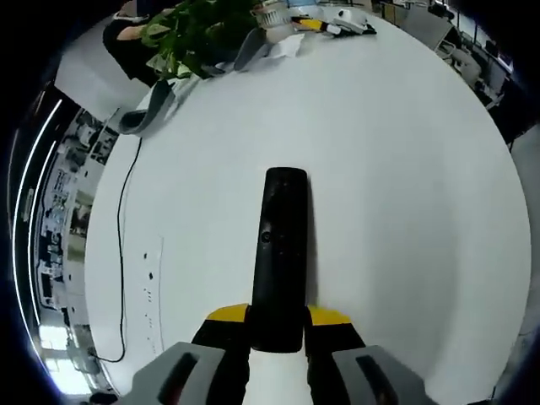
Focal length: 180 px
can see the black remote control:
YES
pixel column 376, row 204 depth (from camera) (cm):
14.0
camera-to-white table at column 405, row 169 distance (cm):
13.9
